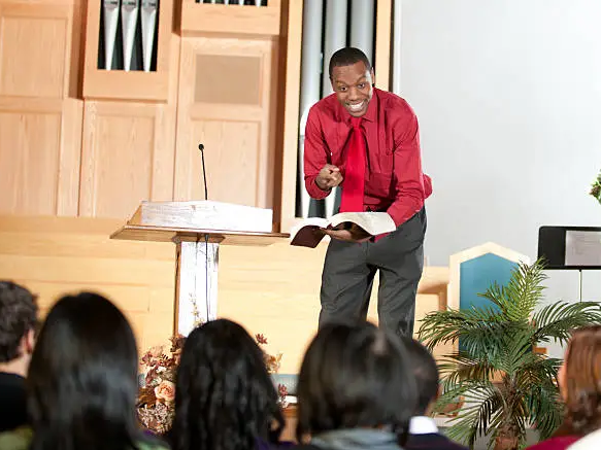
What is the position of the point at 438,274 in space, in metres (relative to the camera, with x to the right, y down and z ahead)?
(0.87, 0.31, 10.29)

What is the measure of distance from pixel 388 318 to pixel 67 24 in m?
6.72

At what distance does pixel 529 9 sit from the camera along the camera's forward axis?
47.1 ft

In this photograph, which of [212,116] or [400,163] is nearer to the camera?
[400,163]

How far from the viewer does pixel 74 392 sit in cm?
300

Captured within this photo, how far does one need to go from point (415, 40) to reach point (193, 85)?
8.13ft

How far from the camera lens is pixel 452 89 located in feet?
46.5

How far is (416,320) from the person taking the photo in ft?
32.4

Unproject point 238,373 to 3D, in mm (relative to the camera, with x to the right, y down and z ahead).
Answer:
(-135, 324, 3556)

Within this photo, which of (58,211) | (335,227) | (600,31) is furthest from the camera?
(600,31)

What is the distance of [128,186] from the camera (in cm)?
1237

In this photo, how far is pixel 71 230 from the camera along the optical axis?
12148 millimetres

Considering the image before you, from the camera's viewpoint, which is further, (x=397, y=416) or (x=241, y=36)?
(x=241, y=36)

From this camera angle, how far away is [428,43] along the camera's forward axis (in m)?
14.2

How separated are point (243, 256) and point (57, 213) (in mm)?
2165

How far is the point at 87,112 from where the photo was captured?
12.4m

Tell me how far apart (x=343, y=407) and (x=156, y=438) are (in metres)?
0.51

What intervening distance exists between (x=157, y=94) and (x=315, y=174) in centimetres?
599

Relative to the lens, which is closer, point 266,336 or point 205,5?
point 266,336

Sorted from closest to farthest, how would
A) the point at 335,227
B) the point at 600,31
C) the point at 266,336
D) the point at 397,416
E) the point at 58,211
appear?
the point at 397,416
the point at 335,227
the point at 266,336
the point at 58,211
the point at 600,31

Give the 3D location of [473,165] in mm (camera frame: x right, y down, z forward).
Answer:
(1498, -517, 14110)

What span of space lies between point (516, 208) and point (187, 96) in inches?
128

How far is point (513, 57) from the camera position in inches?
563
